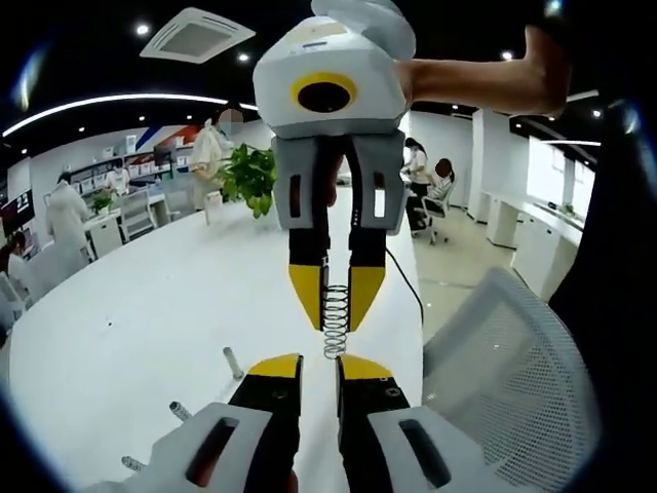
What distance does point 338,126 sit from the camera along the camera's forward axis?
0.347ft

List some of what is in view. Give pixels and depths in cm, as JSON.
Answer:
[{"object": "spring", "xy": [335, 324], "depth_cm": 14.5}]

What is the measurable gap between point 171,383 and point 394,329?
366 mm

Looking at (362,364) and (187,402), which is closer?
(362,364)

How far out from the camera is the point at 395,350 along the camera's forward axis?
296mm

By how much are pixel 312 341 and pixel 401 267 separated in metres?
0.322

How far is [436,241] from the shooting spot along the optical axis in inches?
112.83

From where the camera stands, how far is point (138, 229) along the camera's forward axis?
209.2 centimetres

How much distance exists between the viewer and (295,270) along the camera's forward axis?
0.134 meters

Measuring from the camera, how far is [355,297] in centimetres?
13.1

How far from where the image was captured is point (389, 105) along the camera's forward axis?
0.084 metres

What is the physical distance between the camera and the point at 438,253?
2538mm

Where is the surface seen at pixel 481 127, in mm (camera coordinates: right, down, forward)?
(3314, -2690, 3012)

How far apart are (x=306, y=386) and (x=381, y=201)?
0.241 m

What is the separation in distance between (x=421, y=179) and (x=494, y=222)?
1436 mm

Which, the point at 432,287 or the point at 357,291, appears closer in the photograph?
the point at 357,291

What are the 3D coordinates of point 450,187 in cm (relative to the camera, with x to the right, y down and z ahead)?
(174.8, -95.4, 251.5)

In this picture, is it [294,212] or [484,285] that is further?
[484,285]
